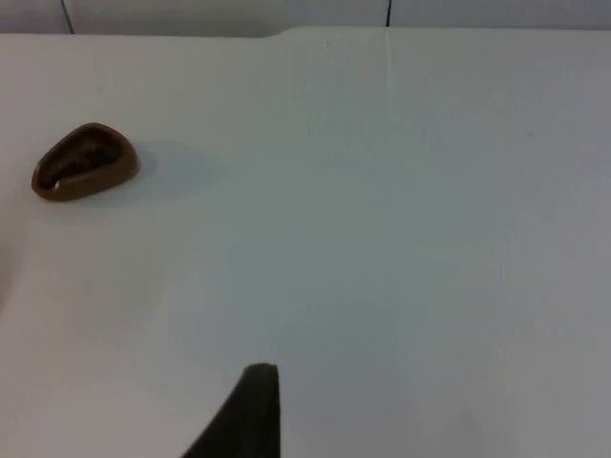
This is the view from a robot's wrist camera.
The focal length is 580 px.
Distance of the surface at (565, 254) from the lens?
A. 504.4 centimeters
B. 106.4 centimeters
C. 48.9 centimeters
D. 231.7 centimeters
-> C
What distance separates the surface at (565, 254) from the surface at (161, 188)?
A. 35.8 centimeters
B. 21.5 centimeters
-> A
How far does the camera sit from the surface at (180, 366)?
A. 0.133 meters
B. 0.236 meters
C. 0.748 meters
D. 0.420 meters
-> D
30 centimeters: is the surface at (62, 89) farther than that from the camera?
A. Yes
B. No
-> A
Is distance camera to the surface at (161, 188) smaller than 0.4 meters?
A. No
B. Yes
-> A
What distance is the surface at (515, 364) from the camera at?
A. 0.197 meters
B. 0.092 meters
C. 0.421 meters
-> C
